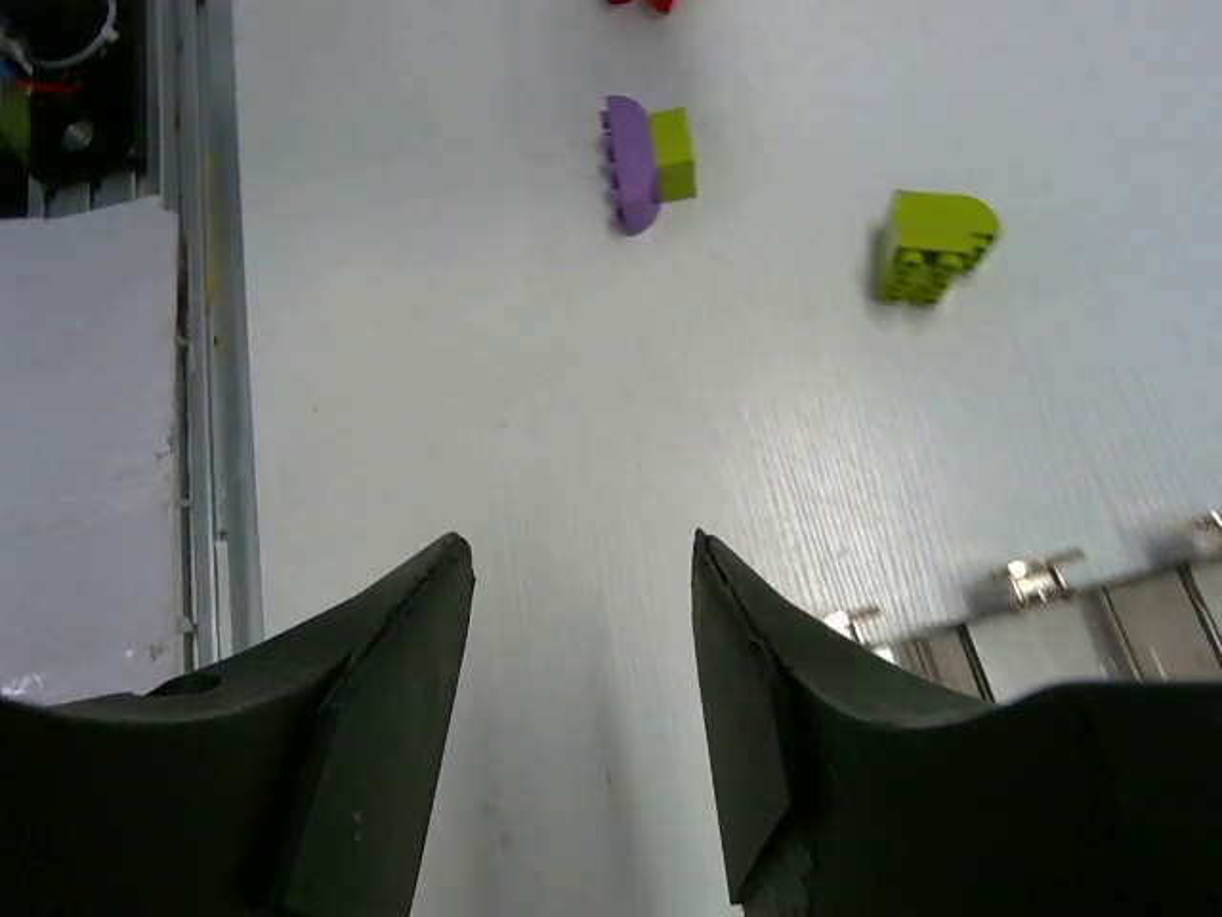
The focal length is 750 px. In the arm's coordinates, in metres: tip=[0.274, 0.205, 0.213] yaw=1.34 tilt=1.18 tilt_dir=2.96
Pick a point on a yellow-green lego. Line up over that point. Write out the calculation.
Yellow-green lego: pixel (669, 125)
Going straight down, the gripper lands at: (644, 630)
Gap right in the image ≈ 0.016 m
Gap up in the image ≈ 0.243 m
Image right, in the arm's axes = (cos(yaw), sin(yaw)) = (cos(1.34), sin(1.34)) = (0.229, 0.973)
Image up, in the arm's axes = (-sin(yaw), cos(yaw)) = (-0.973, 0.229)
Move = gap right × image right + gap up × image up = 0.016 × (0.229, 0.973) + 0.243 × (-0.973, 0.229) = (-0.233, 0.071) m
Goal = tip + move = (0.274, 0.205) + (-0.233, 0.071) = (0.041, 0.276) m
Distance to move = √((-0.233)² + 0.071²) = 0.244 m
Lined up before moving (within 0.02 m)? 0.244 ≥ 0.02, so no
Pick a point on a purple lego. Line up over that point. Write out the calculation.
Purple lego: pixel (625, 123)
Going straight down, the gripper lands at: (644, 630)
Gap right in the image ≈ -0.006 m
Gap up in the image ≈ 0.246 m
Image right, in the arm's axes = (cos(yaw), sin(yaw)) = (cos(1.34), sin(1.34)) = (0.229, 0.973)
Image up, in the arm's axes = (-sin(yaw), cos(yaw)) = (-0.973, 0.229)
Move = gap right × image right + gap up × image up = -0.006 × (0.229, 0.973) + 0.246 × (-0.973, 0.229) = (-0.241, 0.050) m
Goal = tip + move = (0.274, 0.205) + (-0.241, 0.050) = (0.033, 0.255) m
Distance to move = √((-0.241)² + 0.050²) = 0.246 m
Lined up before moving (within 0.02 m)? 0.246 ≥ 0.02, so no
